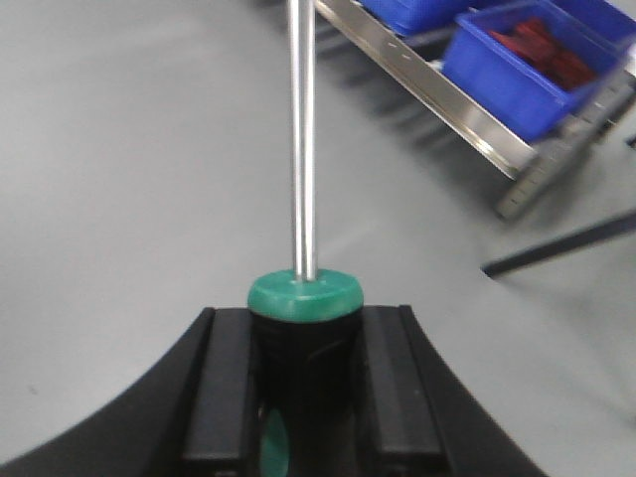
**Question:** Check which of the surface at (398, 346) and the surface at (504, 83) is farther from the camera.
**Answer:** surface at (504, 83)

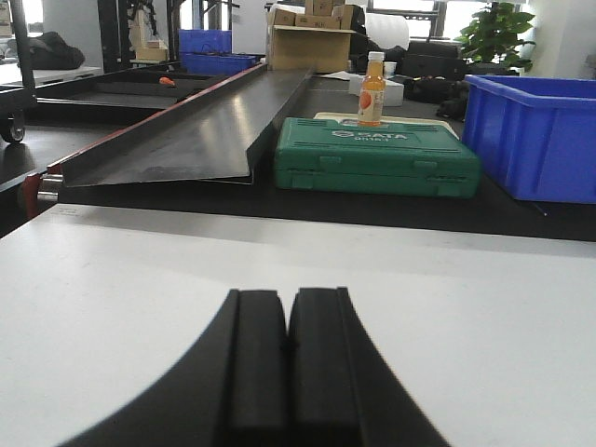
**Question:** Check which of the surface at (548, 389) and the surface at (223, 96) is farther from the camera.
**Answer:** surface at (223, 96)

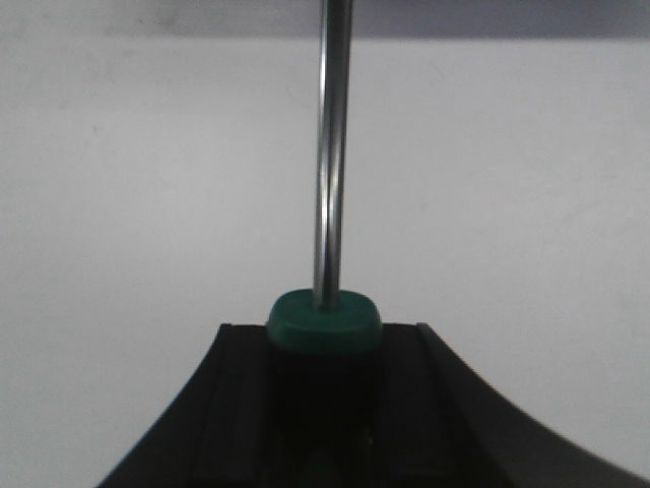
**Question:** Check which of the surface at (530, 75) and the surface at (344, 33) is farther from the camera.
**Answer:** surface at (530, 75)

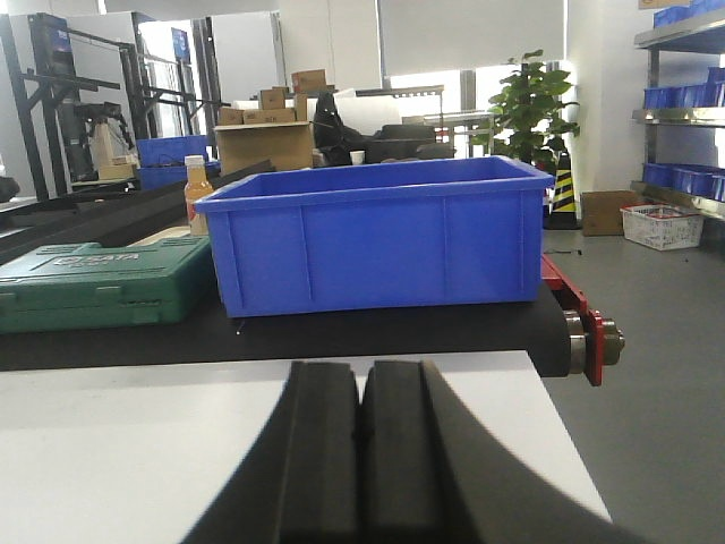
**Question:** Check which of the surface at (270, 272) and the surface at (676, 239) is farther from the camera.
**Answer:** surface at (676, 239)

